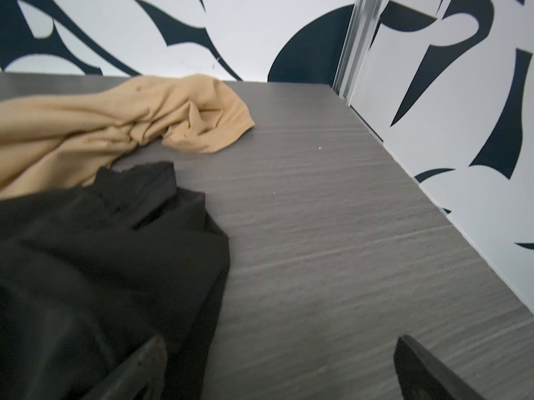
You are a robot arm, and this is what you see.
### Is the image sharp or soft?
Somewhat soft and blurry

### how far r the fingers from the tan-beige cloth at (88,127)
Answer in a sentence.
Distance is 22.3 cm.

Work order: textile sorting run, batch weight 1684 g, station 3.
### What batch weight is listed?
The listed batch weight is 1684 g.

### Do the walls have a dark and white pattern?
Yes, the walls are white with dark curved shapes.

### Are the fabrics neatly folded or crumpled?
Loosely crumpled

